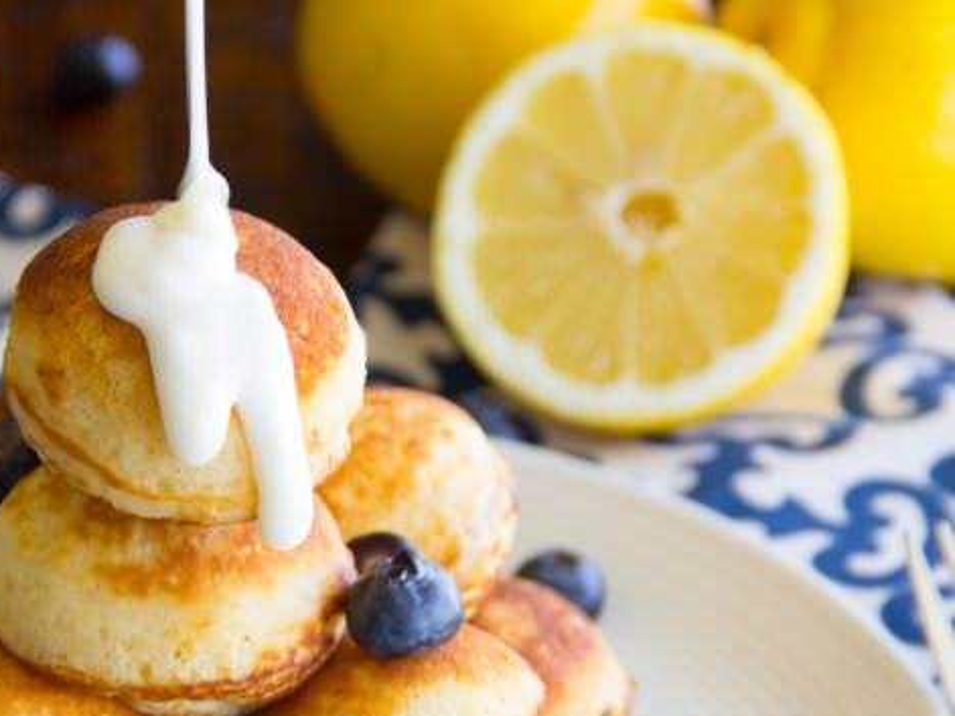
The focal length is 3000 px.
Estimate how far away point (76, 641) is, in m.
0.334
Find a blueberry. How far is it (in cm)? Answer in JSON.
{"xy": [404, 605], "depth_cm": 33.6}
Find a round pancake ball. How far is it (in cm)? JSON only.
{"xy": [159, 603], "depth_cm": 33.2}
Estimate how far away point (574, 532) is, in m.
0.443
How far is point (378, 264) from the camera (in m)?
0.553
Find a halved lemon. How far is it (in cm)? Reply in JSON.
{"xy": [643, 226], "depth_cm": 51.2}
